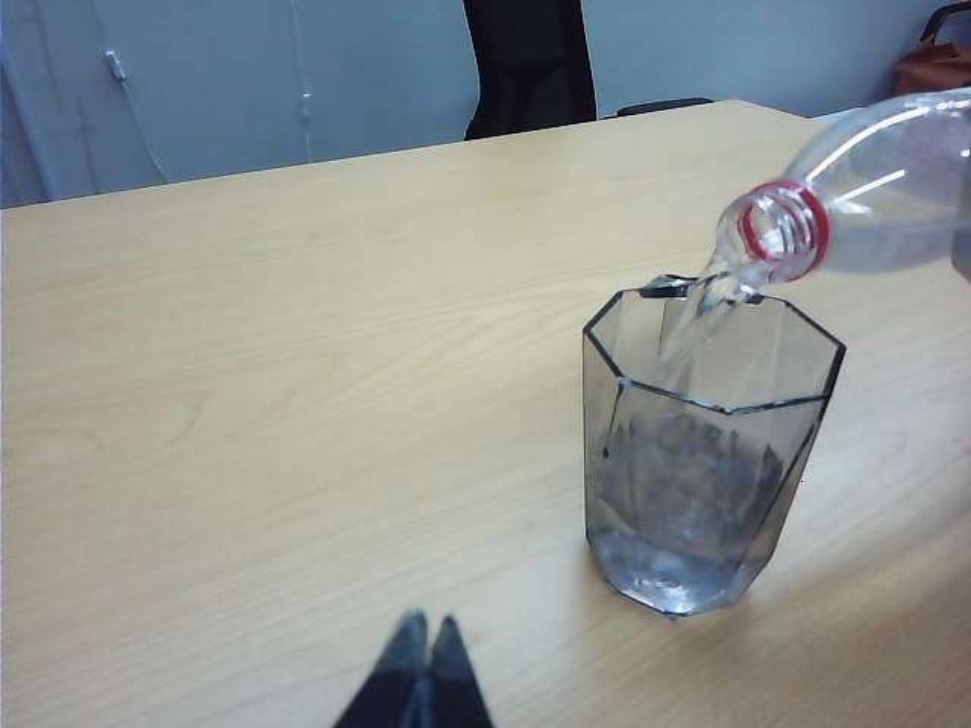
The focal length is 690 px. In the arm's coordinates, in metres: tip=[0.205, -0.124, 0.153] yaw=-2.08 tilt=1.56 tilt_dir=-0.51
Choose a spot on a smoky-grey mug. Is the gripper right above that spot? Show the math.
Smoky-grey mug: at (706, 455)
Spot straight below the gripper: below the picture
Error right in the picture ≈ 0.071 m
Error up in the picture ≈ 0.108 m
Picture right, in the arm's axes = (cos(yaw), sin(yaw)) = (cos(-2.08), sin(-2.08)) = (-0.487, -0.873)
Picture up, in the arm's axes = (-sin(yaw), cos(yaw)) = (0.873, -0.487)
Move = error right × picture right + error up × picture up = 0.071 × (-0.487, -0.873) + 0.108 × (0.873, -0.487) = (0.060, -0.115) m
Target = tip + move = (0.205, -0.124) + (0.060, -0.115) = (0.265, -0.239) m
Distance to move = √(0.060² + (-0.115)²) = 0.130 m
Lined up (within 0.02 m)? 0.130 ≥ 0.02, so no
